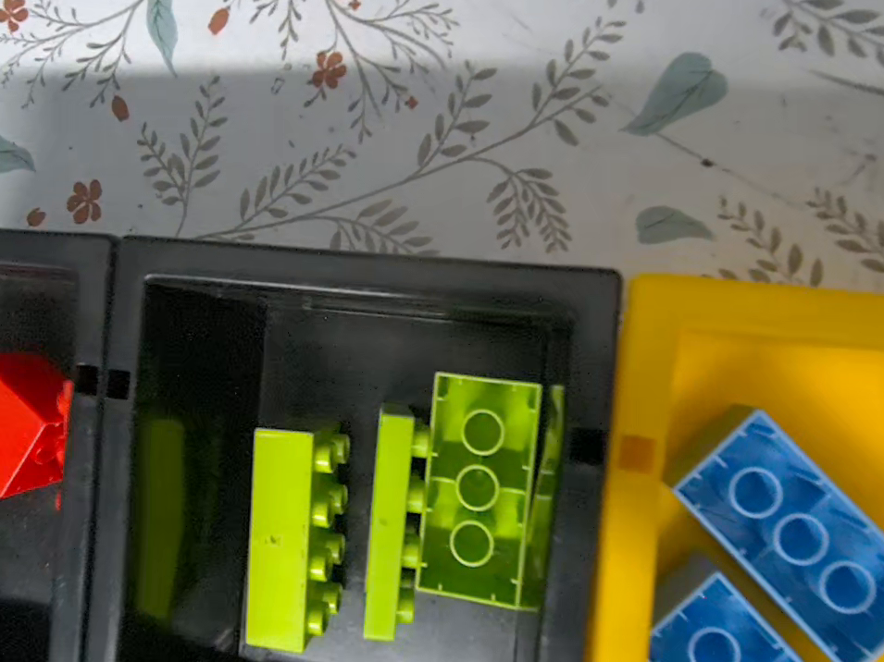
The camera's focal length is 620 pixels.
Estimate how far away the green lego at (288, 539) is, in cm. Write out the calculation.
Physical size ≈ 3.2 cm
Edges: (250, 537), (344, 542)
Apparent size = √((344 - 250)² + (542 - 537)²) = 94 px
Distance = focal length × physical size / apparent size = 620 × 3.2 / 94 = 21.1 cm
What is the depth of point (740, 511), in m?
0.17
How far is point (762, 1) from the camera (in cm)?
19.4
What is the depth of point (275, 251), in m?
0.15
